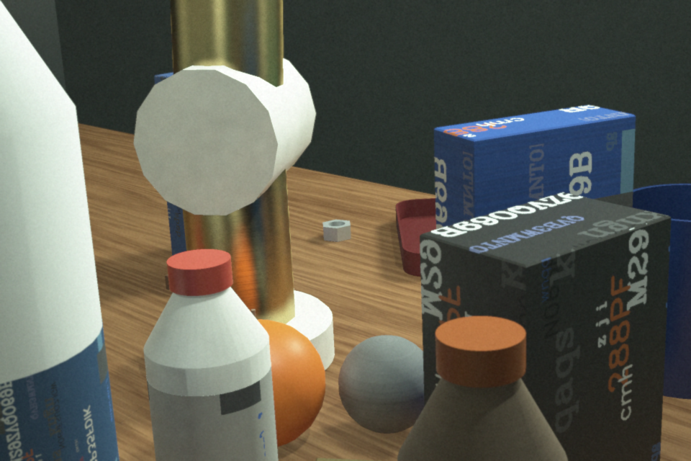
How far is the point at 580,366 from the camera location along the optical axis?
43.1 cm

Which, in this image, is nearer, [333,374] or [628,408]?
[628,408]

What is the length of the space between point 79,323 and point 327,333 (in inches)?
13.75

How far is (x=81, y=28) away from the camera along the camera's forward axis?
309.8 cm

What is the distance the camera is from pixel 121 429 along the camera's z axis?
625mm

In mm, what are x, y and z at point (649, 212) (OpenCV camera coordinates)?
(134, -8, 456)

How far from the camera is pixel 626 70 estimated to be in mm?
3217

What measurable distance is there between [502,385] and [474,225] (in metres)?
0.125

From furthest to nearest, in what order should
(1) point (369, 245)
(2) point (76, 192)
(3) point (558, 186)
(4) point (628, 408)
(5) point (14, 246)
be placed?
1. (1) point (369, 245)
2. (3) point (558, 186)
3. (4) point (628, 408)
4. (2) point (76, 192)
5. (5) point (14, 246)

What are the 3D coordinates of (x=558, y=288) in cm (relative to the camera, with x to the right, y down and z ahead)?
(8.5, 2.3, 41.1)

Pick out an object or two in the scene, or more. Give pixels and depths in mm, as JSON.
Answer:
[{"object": "ball", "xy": [383, 384], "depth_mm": 575}, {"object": "bottle", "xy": [209, 368], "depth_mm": 470}]

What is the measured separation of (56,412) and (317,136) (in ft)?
9.552

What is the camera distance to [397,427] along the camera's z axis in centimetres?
58.6

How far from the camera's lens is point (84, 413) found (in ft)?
1.148

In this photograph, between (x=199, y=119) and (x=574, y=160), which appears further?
(x=199, y=119)

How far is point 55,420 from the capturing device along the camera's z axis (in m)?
0.338

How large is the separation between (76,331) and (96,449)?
1.77 inches

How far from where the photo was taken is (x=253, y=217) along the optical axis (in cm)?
64.8
